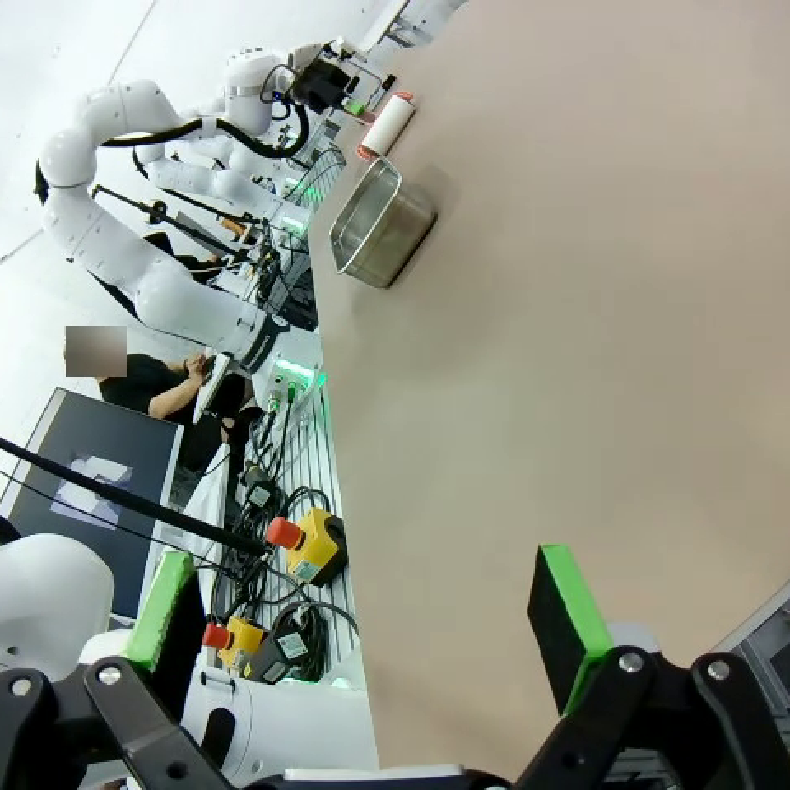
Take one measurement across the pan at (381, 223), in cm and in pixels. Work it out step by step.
Physical size: about 11.7 cm
Edge pixels: (351, 276), (408, 184)
Apparent size = sqrt((408 - 351)^2 + (276 - 184)^2) = 108 px
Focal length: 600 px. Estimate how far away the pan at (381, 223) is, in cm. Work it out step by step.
Distance from the camera = focal length * physical size / apparent size = 600 * 11.7 / 108 = 65.0 cm
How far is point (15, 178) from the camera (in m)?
3.45
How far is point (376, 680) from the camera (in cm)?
36.6
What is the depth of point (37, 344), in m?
3.54
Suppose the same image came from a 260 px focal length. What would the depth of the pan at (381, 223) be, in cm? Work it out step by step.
Distance from the camera = focal length * physical size / apparent size = 260 * 11.7 / 108 = 28.2 cm
